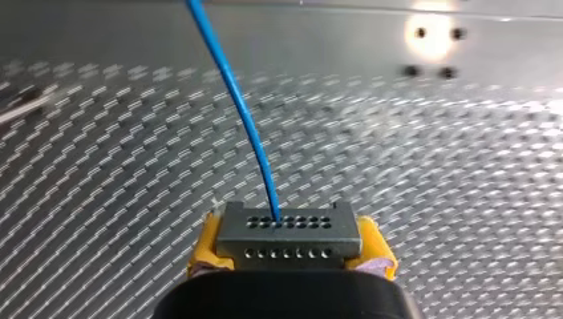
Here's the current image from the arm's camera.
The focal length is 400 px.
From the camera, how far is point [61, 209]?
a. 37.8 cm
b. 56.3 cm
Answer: a. 37.8 cm
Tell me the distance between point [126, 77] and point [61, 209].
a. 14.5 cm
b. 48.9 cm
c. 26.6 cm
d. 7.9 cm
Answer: a. 14.5 cm
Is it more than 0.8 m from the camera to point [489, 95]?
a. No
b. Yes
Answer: a. No
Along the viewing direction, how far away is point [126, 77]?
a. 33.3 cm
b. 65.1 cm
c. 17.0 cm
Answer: a. 33.3 cm
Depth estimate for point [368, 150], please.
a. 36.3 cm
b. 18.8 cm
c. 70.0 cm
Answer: a. 36.3 cm
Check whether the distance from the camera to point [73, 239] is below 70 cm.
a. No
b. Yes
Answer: b. Yes
